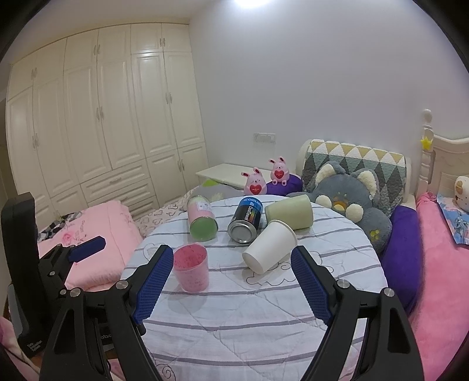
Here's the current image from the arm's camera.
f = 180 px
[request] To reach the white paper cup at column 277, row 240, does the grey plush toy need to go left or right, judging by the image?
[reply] left
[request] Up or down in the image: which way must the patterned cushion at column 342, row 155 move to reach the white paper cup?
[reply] down
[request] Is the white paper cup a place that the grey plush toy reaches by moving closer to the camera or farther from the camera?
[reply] closer
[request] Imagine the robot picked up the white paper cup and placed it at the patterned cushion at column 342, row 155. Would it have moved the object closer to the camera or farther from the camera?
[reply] farther
